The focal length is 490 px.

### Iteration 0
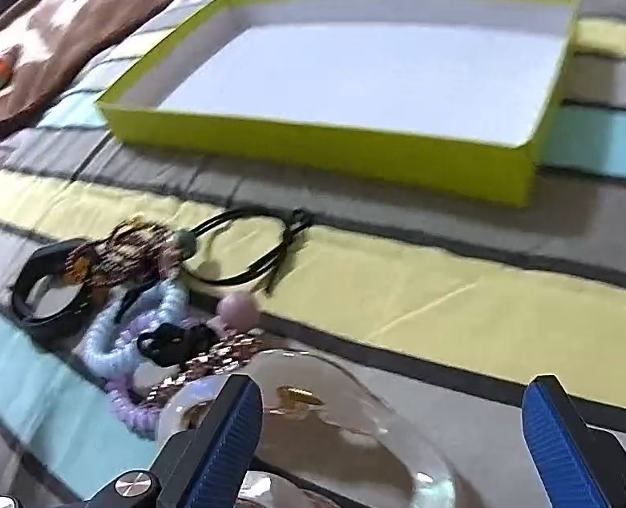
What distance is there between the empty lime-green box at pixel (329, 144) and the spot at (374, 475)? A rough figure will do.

I get 5 in.

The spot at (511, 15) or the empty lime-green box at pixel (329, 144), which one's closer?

The empty lime-green box at pixel (329, 144) is the nearer one.

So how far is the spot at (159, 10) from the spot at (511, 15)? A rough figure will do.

About 24 in.

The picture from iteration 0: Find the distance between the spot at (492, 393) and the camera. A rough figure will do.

It's 6 in away.


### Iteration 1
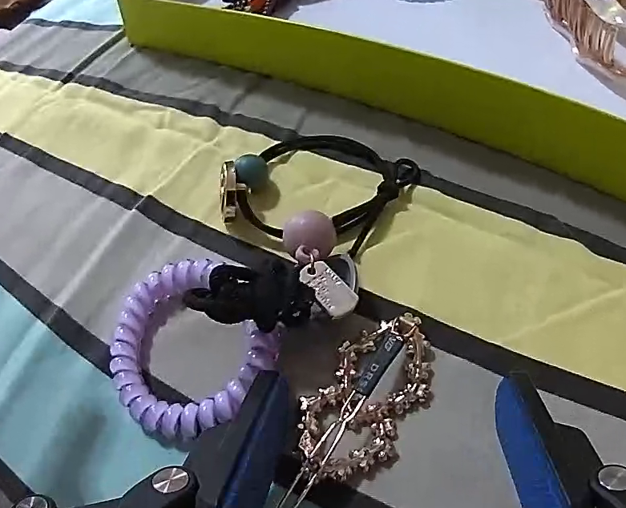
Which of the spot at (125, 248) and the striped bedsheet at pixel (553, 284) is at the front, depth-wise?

The striped bedsheet at pixel (553, 284), I think.


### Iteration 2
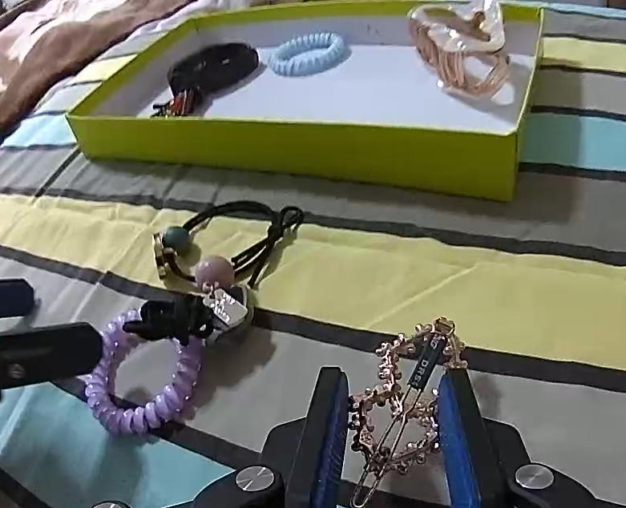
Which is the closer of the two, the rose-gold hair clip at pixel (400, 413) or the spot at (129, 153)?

I'd say the rose-gold hair clip at pixel (400, 413).

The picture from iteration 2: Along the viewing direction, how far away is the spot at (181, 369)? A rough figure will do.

7 in, roughly.


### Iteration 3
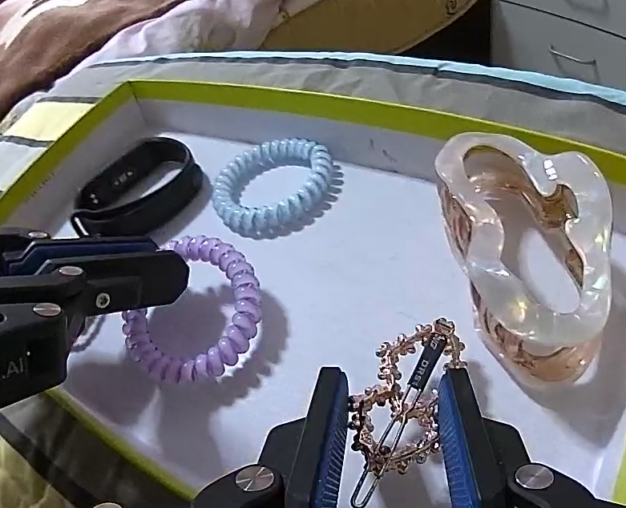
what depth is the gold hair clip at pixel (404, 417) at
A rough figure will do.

Approximately 5 in.


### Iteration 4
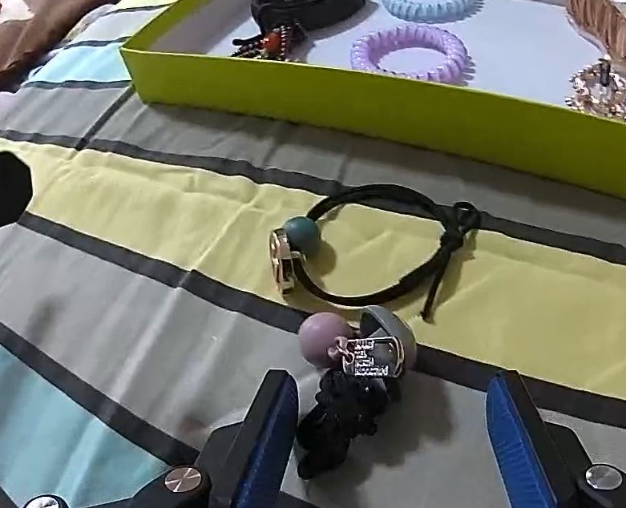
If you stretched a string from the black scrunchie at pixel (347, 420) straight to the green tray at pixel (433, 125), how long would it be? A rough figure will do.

Looks like 4 in.

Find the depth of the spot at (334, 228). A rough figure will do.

Somewhere near 6 in.

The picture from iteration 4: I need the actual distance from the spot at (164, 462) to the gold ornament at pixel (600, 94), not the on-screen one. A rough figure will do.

Roughly 8 in in a straight line.


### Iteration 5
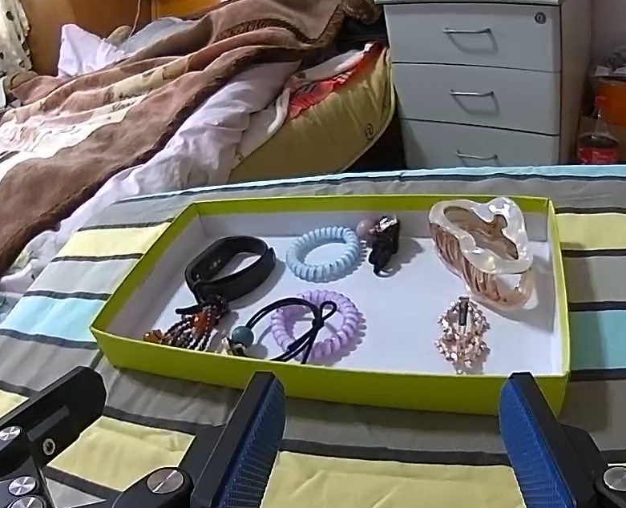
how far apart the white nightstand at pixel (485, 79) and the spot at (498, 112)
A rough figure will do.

I'd say 3 in.

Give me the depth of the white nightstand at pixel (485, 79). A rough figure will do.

37 in.

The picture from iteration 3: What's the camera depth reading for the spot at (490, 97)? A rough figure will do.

I'd estimate 9 in.

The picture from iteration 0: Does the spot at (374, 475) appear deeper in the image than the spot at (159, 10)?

No.

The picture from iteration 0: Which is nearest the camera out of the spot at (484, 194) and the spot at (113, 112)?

The spot at (484, 194).

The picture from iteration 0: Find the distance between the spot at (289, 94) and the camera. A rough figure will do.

11 in or so.

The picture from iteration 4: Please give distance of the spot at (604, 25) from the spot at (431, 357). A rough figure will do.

Estimated: 7 in.

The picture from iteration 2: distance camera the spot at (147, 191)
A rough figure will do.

That's 10 in.

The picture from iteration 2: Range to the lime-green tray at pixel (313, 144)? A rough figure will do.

I'd estimate 8 in.

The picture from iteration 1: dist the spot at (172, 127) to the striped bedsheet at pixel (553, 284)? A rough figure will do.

They're about 6 in apart.

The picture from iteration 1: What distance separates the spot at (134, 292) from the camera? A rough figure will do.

Close to 6 in.

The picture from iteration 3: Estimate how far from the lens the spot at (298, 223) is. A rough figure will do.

Roughly 8 in from the viewpoint.

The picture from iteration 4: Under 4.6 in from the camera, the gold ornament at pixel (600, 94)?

No.

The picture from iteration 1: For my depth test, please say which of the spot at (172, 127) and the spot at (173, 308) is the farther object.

It's the spot at (172, 127).

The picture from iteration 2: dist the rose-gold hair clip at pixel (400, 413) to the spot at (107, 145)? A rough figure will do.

roughly 10 in

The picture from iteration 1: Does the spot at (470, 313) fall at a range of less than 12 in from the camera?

Yes.

